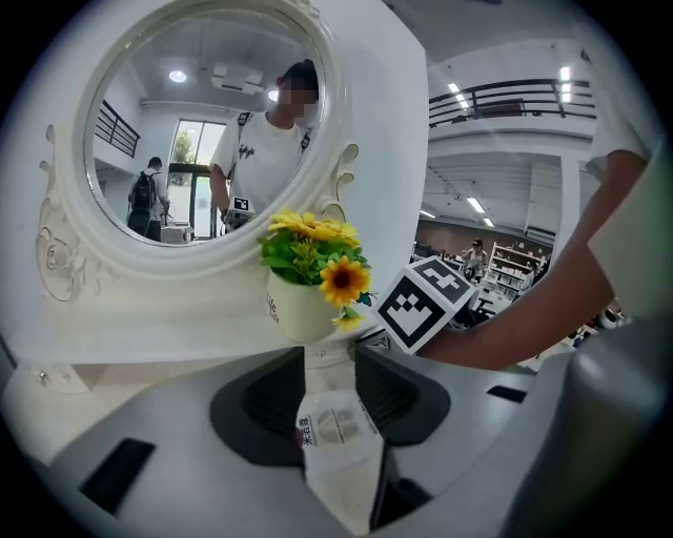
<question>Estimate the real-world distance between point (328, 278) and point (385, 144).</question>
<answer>About 442 millimetres</answer>
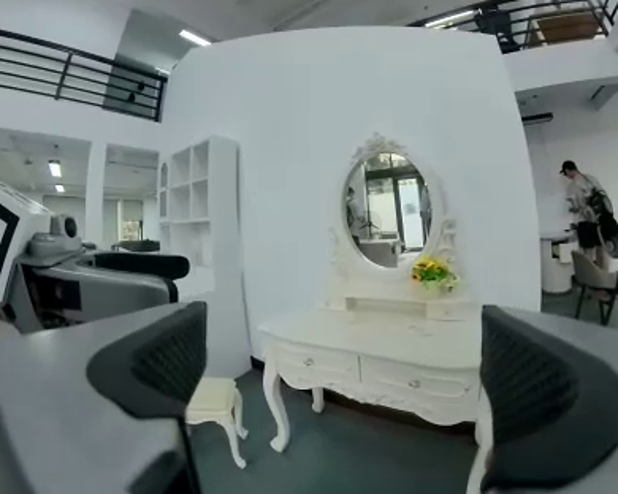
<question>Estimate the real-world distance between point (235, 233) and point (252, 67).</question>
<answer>About 1422 millimetres</answer>
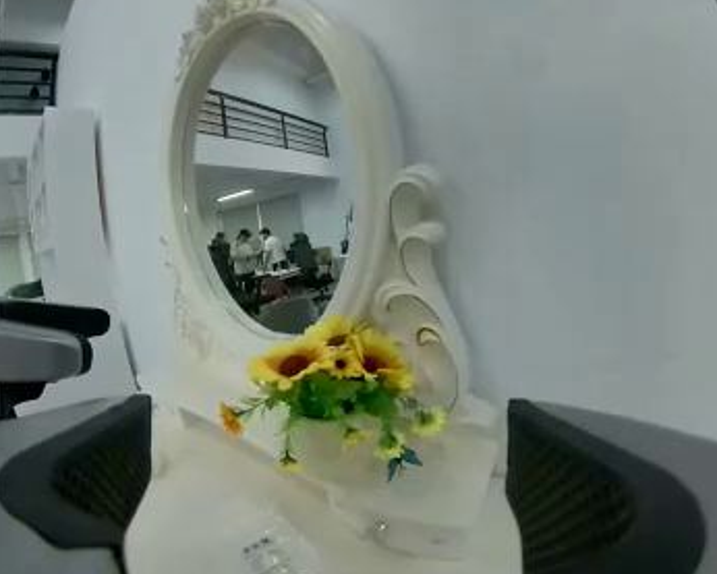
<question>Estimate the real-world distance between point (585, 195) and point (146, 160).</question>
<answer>About 1057 millimetres</answer>
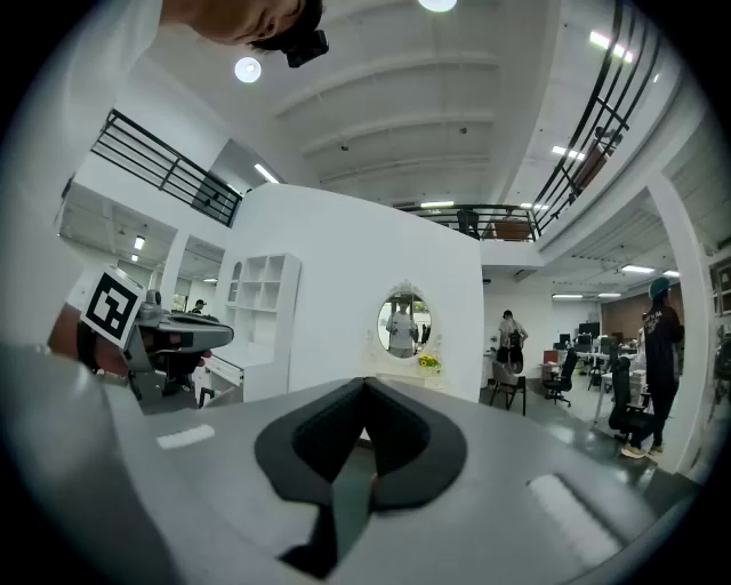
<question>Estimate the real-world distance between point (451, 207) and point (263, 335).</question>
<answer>About 4135 millimetres</answer>
